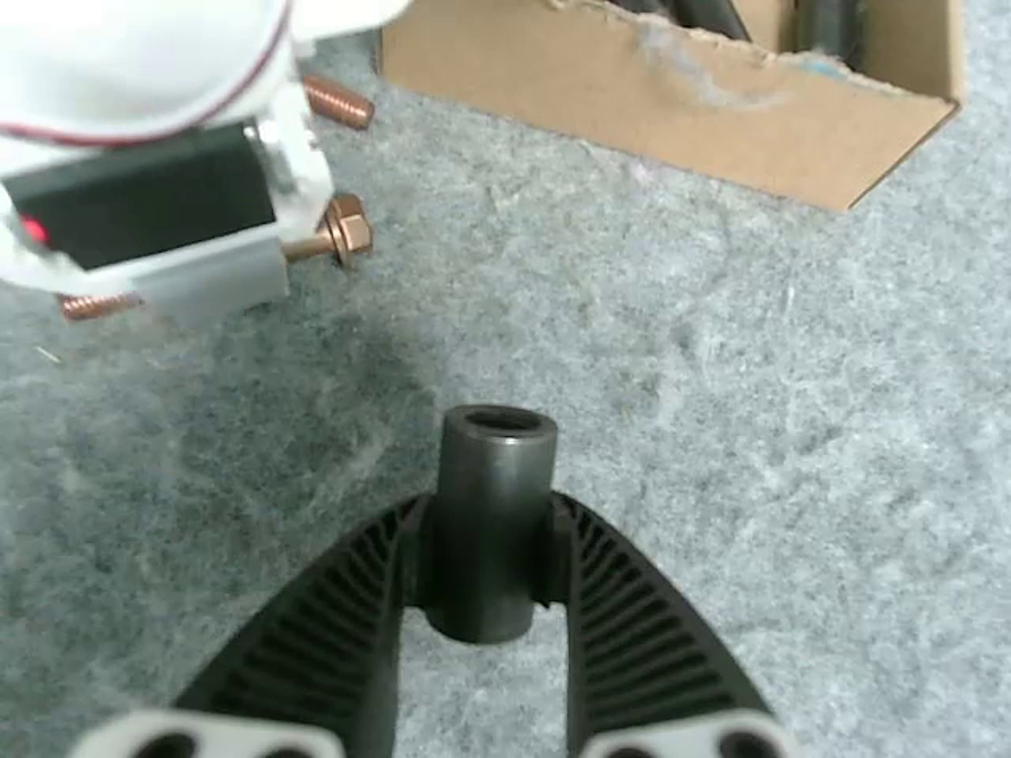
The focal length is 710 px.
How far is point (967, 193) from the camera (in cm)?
23.8
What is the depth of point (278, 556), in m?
0.160
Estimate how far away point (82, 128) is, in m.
0.089
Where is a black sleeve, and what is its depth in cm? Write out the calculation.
Location: (493, 465)
Endpoints: (476, 644), (498, 405)
Span in pixels = sqrt((498 - 476)^2 + (644 - 405)^2) = 240 px
Physical span ≈ 3.8 cm
Depth = focal length * physical span / span in pixels = 710 * 3.8 / 240 = 11.2 cm
